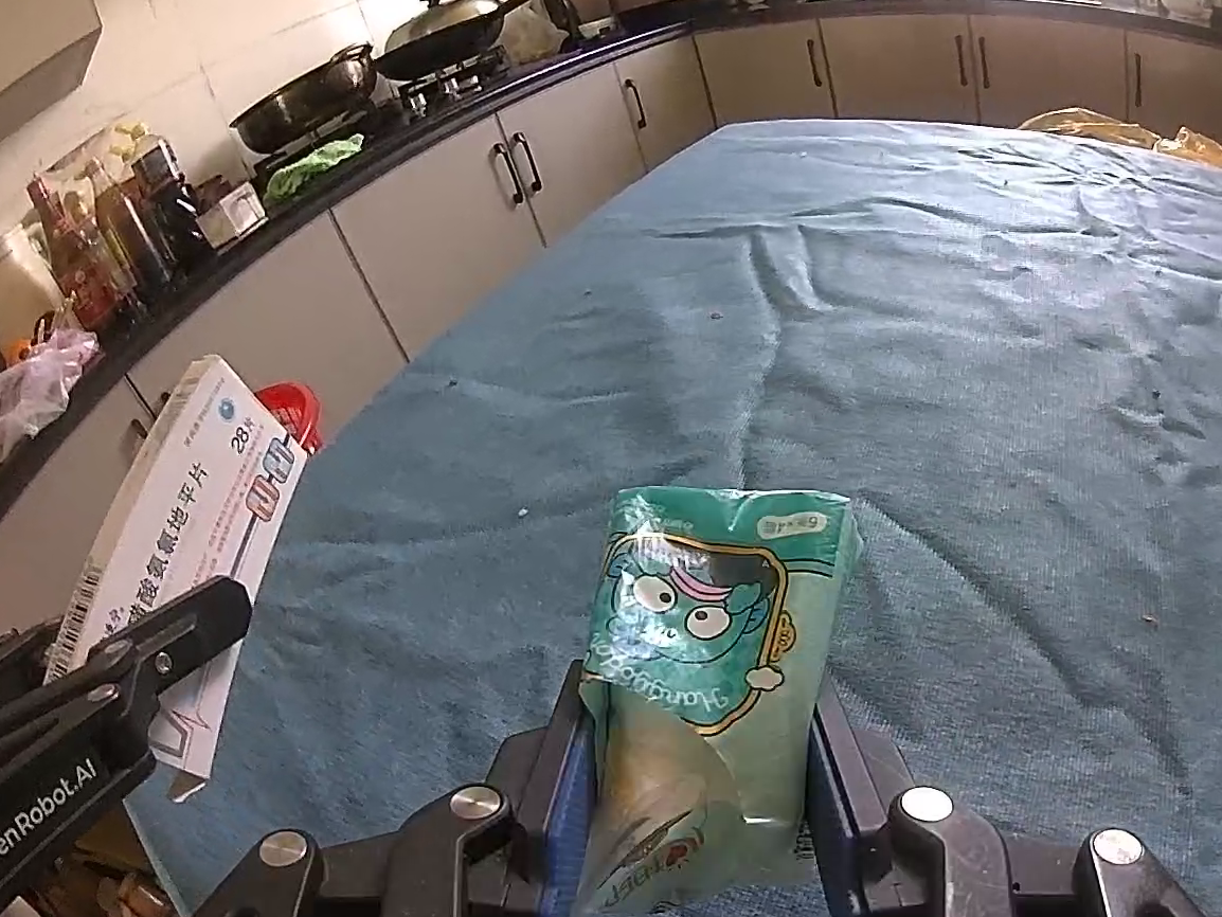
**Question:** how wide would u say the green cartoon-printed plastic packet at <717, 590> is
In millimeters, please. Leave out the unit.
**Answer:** 38

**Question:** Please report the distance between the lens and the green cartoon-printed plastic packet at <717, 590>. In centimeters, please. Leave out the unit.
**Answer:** 12

